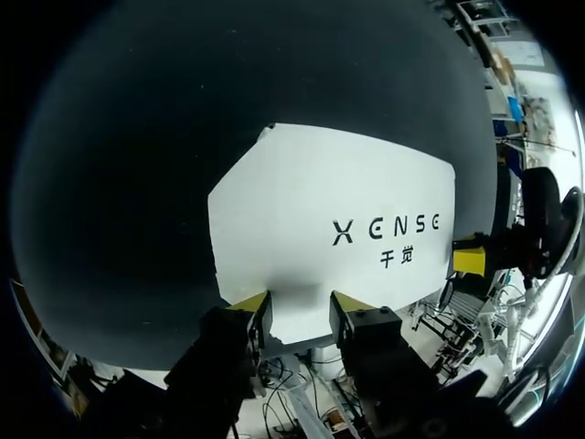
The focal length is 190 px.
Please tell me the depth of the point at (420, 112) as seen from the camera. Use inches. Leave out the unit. 6.8
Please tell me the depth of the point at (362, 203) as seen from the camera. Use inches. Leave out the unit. 4.8
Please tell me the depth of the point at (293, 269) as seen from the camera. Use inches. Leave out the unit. 4.5
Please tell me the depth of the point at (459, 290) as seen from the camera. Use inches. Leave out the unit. 34.1
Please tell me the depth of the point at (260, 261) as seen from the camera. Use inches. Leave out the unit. 4.3
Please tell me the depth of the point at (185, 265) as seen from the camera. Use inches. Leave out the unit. 5.0
